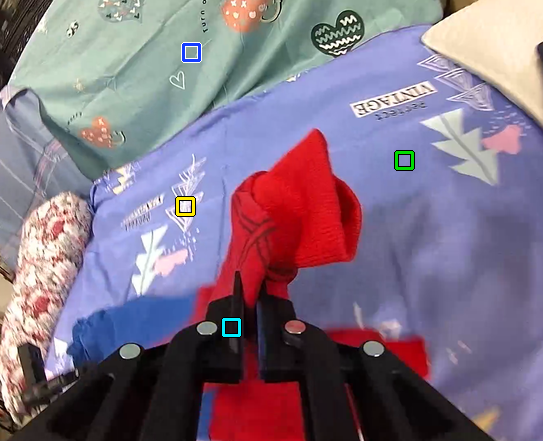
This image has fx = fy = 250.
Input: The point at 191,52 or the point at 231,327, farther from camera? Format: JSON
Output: {"result": "point at 191,52"}
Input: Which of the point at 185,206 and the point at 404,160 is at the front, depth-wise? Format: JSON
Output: {"result": "point at 404,160"}
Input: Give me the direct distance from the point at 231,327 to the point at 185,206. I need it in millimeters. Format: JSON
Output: {"result_mm": 447}
